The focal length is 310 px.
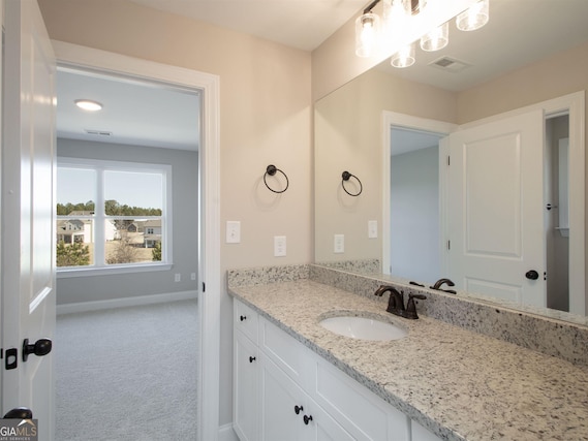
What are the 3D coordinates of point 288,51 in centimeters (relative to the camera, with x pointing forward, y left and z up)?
(201, 3, 109)

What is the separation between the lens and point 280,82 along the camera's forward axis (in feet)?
6.54

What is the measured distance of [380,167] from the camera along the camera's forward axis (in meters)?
1.69

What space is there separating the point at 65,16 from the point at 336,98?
141cm

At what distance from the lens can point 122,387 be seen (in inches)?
97.2

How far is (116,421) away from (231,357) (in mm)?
957

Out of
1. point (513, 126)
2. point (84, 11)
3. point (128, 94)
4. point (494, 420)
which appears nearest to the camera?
point (494, 420)

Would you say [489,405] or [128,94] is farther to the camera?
[128,94]

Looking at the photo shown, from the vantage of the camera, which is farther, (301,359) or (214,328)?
(214,328)

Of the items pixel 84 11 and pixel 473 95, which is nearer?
pixel 473 95

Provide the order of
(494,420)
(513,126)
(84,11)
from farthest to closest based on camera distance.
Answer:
(84,11), (513,126), (494,420)

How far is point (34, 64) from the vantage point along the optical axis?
3.41 ft

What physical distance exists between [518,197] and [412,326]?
582 mm

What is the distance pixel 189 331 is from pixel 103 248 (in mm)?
2123

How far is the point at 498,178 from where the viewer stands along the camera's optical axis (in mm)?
1107

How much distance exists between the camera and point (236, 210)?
1.85 m

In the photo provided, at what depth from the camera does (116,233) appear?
4.89 meters

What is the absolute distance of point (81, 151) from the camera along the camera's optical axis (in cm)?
454

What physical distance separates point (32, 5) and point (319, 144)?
56.8 inches

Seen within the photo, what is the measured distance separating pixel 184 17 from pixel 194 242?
4041 millimetres

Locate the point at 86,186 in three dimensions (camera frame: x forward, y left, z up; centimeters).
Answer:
(467, 302, 50)

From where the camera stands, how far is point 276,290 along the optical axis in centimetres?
174

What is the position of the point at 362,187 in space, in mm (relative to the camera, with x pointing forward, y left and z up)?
(1841, -405, 195)
